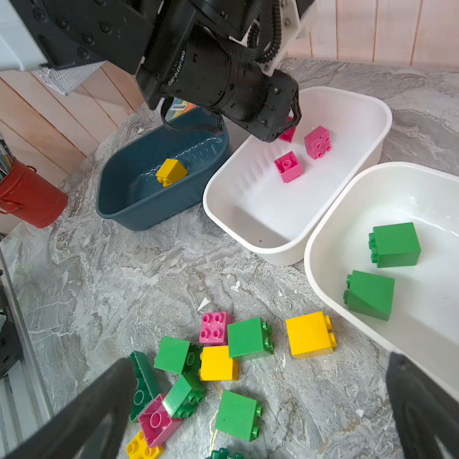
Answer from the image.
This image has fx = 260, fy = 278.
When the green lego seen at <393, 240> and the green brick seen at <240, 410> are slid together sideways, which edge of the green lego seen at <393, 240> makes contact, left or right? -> Left.
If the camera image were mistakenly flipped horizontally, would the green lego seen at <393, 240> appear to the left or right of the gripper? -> Left.
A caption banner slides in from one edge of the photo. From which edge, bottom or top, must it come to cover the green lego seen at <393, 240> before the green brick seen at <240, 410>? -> Top.
